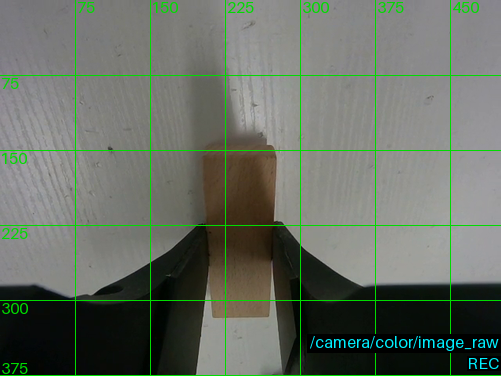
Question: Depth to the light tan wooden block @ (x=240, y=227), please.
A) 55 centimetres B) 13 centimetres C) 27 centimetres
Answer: B) 13 centimetres

